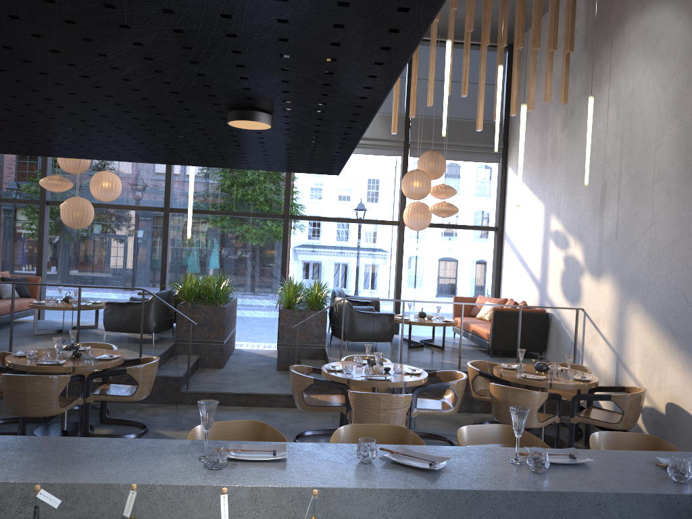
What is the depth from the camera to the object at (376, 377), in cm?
577.8
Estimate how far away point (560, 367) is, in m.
6.833
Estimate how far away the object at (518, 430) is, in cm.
253.7
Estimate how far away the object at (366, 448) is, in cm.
245.6
